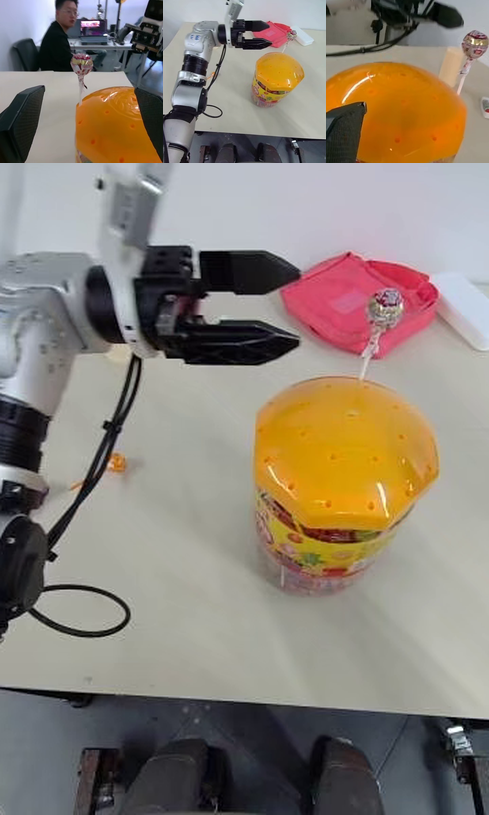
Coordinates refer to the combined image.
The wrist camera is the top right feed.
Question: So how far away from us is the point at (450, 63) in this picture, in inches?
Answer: 25.3 inches

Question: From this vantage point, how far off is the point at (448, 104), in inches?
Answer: 7.9 inches

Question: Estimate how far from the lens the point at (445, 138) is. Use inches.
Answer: 7.1 inches

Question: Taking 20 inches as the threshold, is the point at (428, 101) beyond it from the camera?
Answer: No

